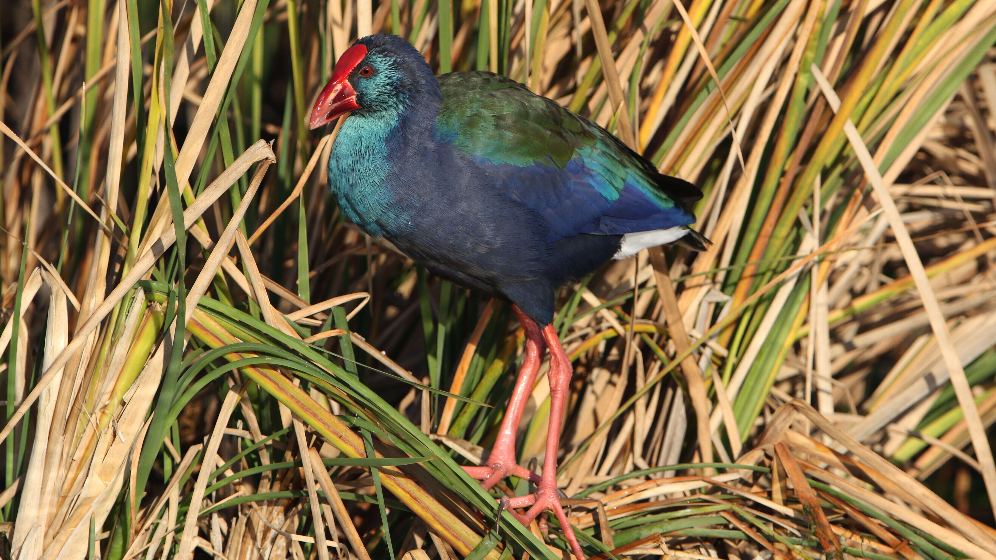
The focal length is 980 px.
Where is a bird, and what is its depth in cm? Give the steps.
Pixel: (493, 205)
Endpoints: (377, 34), (581, 556)
Apparent size = sqrt((581 - 377)^2 + (556 - 34)^2) = 560 px
Real size: about 39.0 cm
Depth = focal length * real size / apparent size = 980 * 39.0 / 560 = 68.2 cm
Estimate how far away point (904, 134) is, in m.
0.761
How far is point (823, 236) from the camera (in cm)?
80.2
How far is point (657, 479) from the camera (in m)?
0.708
